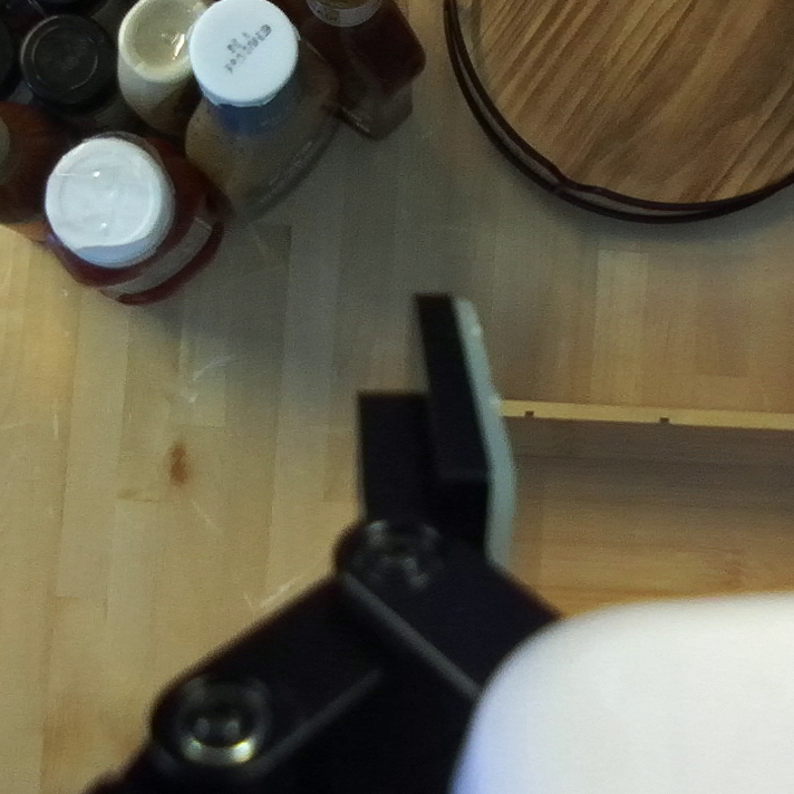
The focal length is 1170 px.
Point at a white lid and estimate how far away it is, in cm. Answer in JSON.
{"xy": [107, 195], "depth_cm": 49.4}
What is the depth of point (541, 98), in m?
0.62
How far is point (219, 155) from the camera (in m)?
0.53
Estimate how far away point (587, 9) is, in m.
0.62
